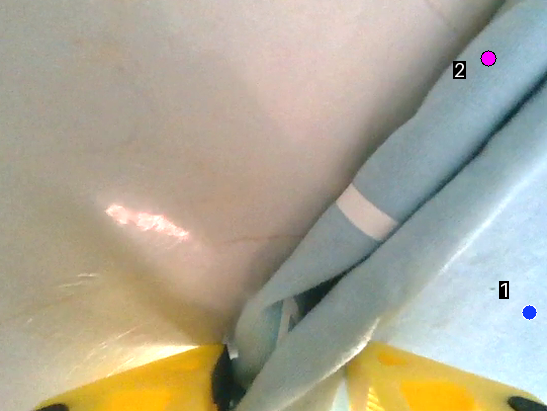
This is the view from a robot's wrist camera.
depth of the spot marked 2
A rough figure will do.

0.06 meters.

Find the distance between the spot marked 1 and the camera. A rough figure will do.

0.12 meters.

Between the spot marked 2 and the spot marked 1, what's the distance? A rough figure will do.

0.09 meters.

